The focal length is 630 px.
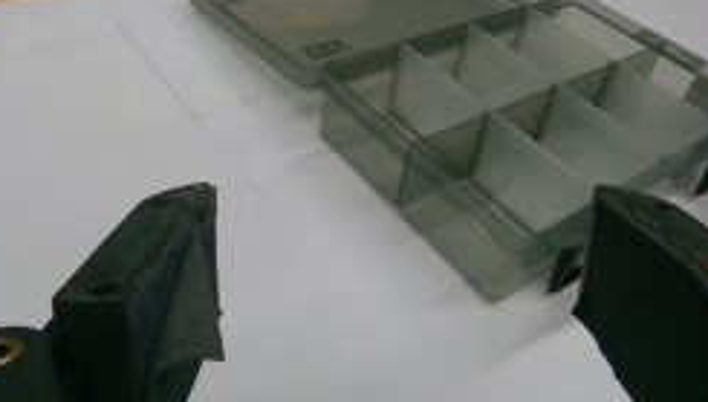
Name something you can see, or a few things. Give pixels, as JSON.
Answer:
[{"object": "box", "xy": [536, 125]}]

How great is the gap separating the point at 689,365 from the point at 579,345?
0.183 meters

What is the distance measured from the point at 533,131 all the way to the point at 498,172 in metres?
0.044

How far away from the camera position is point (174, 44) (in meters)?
0.361

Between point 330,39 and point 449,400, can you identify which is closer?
point 449,400

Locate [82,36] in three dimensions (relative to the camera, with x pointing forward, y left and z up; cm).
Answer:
(35.4, 15.5, 9.4)

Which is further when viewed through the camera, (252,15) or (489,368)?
(252,15)

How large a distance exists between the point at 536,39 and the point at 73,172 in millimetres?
261

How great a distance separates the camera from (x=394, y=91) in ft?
1.093

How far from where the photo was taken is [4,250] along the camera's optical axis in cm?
24.3

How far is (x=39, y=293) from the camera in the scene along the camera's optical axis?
0.231 m

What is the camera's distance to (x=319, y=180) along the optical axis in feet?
0.970

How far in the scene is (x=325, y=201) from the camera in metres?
0.287

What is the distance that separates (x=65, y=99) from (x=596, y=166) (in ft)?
0.871

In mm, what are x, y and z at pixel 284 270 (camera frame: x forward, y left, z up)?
(256, 28, -28)

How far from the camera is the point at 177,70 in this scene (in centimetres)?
34.3

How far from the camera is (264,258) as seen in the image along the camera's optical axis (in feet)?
0.847
